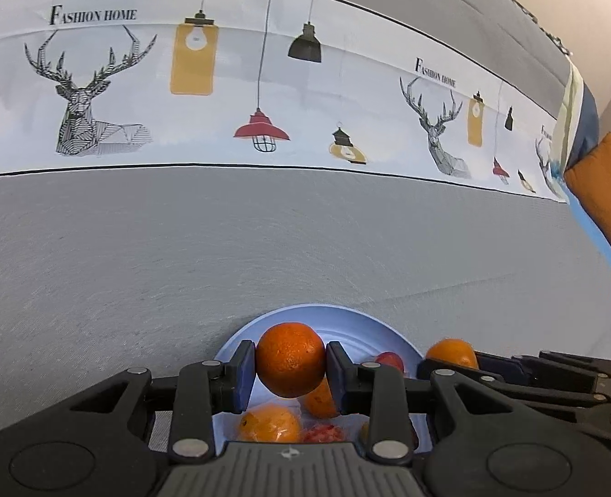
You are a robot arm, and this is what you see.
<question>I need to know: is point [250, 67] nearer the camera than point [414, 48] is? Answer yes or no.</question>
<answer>Yes</answer>
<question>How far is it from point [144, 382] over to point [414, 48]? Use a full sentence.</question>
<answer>From point [144, 382] to point [414, 48] it is 667 mm.</answer>
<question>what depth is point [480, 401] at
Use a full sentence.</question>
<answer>The distance from the camera to point [480, 401] is 77 mm.</answer>
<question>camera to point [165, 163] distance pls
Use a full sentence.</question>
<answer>Looking through the camera, point [165, 163] is about 362 mm away.</answer>
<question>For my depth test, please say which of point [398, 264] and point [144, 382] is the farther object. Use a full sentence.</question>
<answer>Of point [398, 264] and point [144, 382], the one farther from the camera is point [398, 264].</answer>
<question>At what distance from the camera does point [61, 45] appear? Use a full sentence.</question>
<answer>Seen from the camera, point [61, 45] lies at a depth of 305 mm.</answer>
